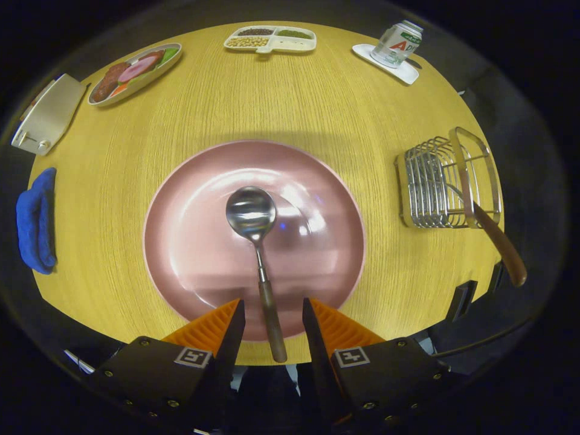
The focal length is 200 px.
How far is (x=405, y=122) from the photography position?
21.4 cm

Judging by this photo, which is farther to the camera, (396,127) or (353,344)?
(396,127)

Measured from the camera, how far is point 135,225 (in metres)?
0.167

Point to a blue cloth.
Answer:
(36,220)

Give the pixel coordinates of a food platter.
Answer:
(134, 72)

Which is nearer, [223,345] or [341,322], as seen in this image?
[223,345]

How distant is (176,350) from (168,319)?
5.79 inches

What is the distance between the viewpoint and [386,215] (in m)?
0.198

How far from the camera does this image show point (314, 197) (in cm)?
17.7

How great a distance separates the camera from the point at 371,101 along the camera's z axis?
211 millimetres

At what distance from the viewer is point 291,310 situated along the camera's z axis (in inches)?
6.73

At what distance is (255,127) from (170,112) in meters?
0.119

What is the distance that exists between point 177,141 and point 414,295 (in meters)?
0.350

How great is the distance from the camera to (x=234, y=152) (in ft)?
0.525

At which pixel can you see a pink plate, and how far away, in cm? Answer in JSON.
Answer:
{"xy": [188, 241], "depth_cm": 16.5}

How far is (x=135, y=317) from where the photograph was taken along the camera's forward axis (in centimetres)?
15.5

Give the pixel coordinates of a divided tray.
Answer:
(270,40)

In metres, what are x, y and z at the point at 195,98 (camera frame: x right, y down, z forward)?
(-0.115, -0.175, 0.186)

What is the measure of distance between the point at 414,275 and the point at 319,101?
0.266 meters

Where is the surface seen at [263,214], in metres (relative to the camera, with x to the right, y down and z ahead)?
(-0.022, -0.003, 0.160)

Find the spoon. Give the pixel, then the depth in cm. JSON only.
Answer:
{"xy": [256, 241], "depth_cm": 16.6}

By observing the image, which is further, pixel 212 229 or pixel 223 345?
pixel 212 229

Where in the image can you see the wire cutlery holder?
(433, 184)
